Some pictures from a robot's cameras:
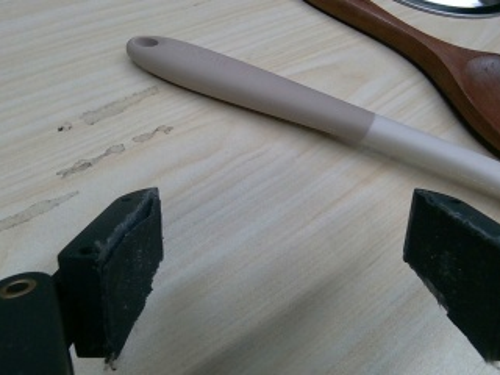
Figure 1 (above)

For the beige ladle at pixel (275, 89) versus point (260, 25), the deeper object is point (260, 25).
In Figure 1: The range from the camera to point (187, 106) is 6.6 in.
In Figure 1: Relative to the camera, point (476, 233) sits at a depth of 2.7 in.
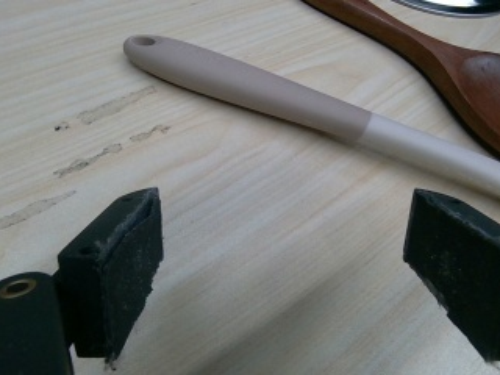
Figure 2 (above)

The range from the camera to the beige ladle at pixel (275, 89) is 6.2 in.
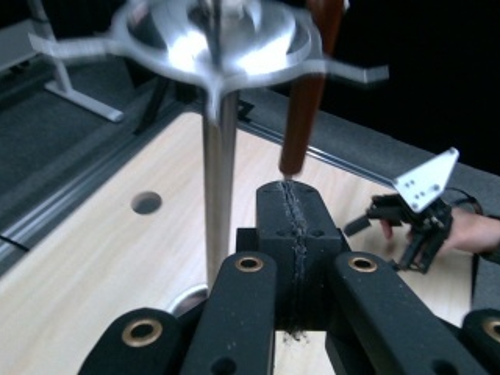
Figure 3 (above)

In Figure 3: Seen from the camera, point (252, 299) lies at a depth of 2.4 in.
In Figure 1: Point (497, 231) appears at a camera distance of 2.7 in.
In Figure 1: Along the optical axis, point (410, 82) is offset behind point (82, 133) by 1.5 in.
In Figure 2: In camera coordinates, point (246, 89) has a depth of 6.3 in.
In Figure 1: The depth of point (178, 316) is 4.6 in.
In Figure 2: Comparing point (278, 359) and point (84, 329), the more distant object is point (278, 359).
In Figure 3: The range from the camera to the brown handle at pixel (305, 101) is 5.5 in.
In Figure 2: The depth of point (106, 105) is 6.4 in.
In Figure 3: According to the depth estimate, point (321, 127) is 69.5 in from the camera.
